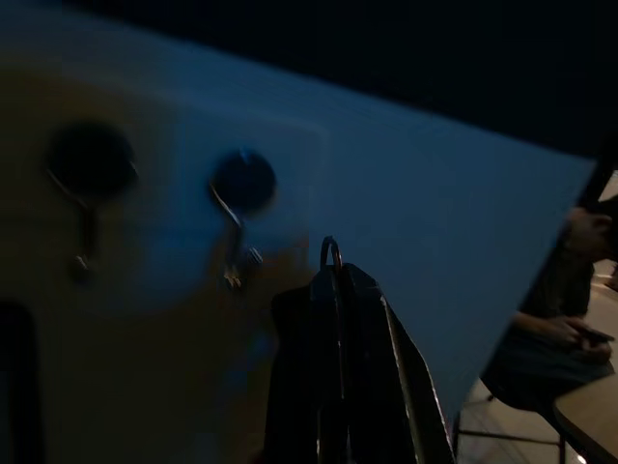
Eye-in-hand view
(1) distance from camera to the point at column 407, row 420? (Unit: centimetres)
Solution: Approximately 6.5 centimeters
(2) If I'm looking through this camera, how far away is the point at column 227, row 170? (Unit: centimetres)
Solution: Approximately 10.3 centimeters
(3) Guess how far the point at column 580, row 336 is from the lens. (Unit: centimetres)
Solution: Approximately 93.7 centimeters
